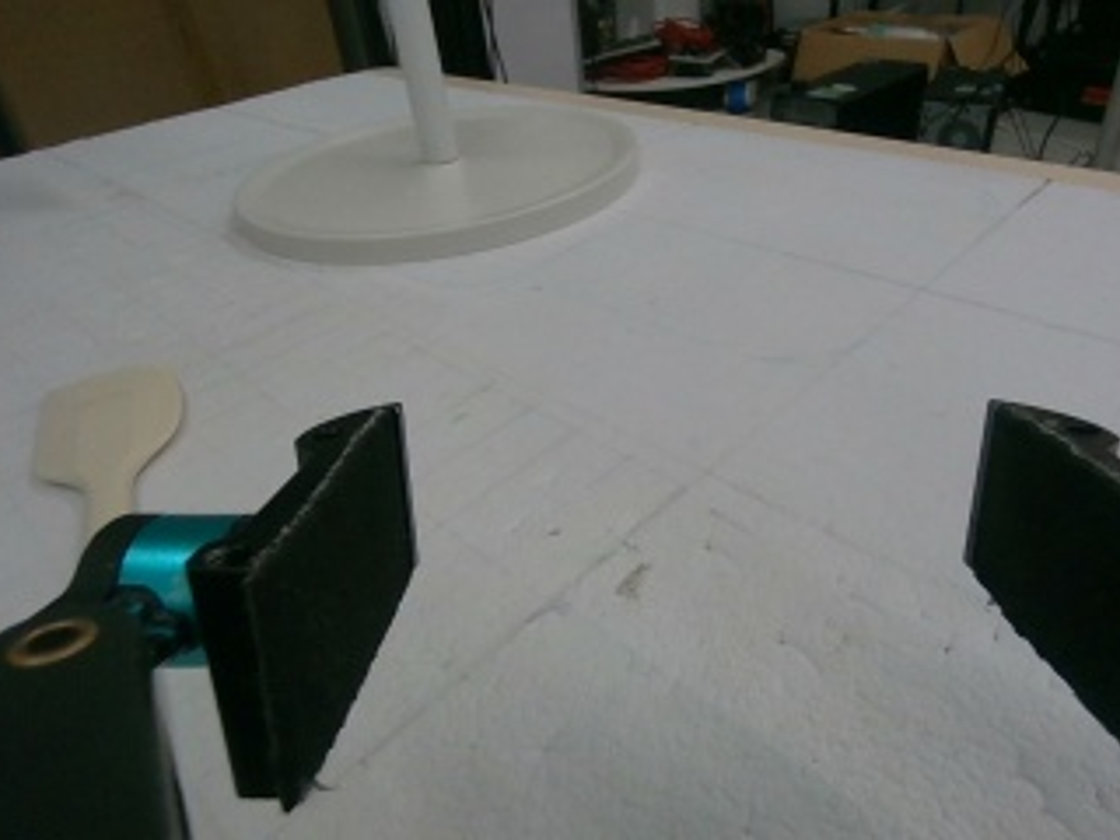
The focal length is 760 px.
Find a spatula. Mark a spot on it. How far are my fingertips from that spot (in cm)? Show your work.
Where the fingertips would meet: pixel (671, 463), depth ~ 11.2 cm
Spatula: pixel (110, 414), depth ~ 24.2 cm
Forward = object depth - fingertip depth = 24.2 - 11.2 = 13.0 cm
Right of the fingertips ~ -16.9 cm
Down from the fingertips ~ -0.8 cm
Distance = sqrt(forward**2 + right**2 + down**2) = sqrt(13.0**2 + (-16.9)**2 + (-0.8)**2) = 21.3 cm
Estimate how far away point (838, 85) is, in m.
1.64
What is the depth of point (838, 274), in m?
0.28
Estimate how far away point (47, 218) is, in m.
0.42
